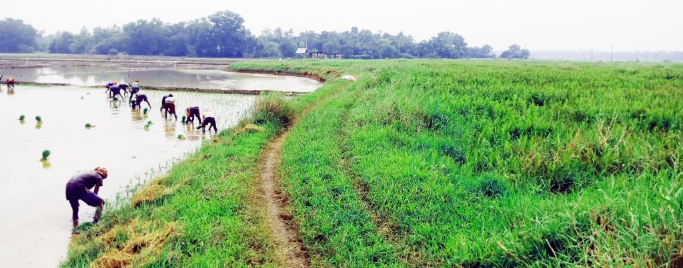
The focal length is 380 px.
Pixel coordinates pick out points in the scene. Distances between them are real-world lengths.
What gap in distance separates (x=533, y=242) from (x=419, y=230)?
55.9 inches

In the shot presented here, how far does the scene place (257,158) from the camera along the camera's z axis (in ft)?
28.7

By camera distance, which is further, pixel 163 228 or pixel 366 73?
pixel 366 73

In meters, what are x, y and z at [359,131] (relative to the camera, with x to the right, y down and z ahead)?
(0.43, -0.06, 9.34)

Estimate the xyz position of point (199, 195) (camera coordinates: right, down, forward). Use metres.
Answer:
(-2.34, 1.01, 6.29)

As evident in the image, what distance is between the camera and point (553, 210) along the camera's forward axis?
4.34 m

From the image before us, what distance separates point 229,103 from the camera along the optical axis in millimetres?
18703

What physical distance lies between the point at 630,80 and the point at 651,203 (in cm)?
1215

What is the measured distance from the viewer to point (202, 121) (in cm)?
1348

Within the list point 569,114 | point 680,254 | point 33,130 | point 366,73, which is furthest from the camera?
point 366,73

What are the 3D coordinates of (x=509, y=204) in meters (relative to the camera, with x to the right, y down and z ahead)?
(2.20, 0.93, 5.02)

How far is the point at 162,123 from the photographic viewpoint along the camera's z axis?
1403cm

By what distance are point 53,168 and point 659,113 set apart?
12.9 metres

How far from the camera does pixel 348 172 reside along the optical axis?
7.32m

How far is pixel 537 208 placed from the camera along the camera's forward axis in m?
4.59

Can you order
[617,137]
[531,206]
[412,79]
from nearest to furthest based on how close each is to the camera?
[531,206]
[617,137]
[412,79]

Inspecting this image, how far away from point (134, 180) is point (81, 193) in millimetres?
1881

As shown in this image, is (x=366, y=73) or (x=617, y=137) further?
(x=366, y=73)

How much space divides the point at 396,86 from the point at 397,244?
33.6 ft

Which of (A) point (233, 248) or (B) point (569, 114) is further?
(B) point (569, 114)

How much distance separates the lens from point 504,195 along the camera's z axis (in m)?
5.42

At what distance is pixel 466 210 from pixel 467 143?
8.91 ft

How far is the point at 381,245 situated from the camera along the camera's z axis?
15.9ft
